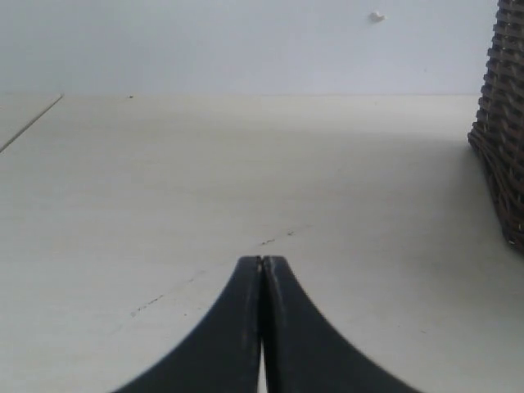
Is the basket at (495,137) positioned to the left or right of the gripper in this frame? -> right
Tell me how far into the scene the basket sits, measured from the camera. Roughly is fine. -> about 18 inches
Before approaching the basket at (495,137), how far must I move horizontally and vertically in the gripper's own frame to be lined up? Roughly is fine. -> right: 10 inches, then down: 2 inches
